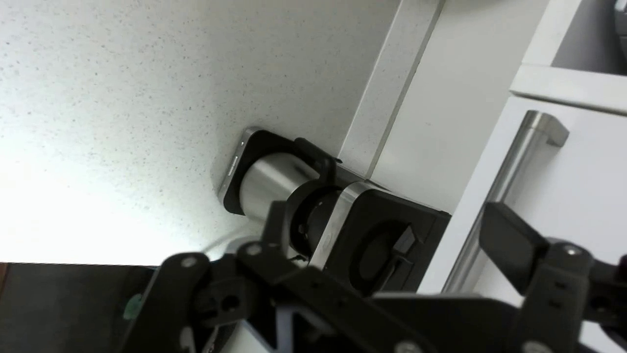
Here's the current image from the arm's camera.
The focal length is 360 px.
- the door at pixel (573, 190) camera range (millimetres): 212
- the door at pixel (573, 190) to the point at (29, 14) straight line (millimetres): 614
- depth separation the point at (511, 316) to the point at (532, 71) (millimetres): 153
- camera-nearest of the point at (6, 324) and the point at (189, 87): point at (189, 87)
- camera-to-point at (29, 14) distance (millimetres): 460
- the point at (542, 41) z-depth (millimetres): 248
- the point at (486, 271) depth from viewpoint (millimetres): 236
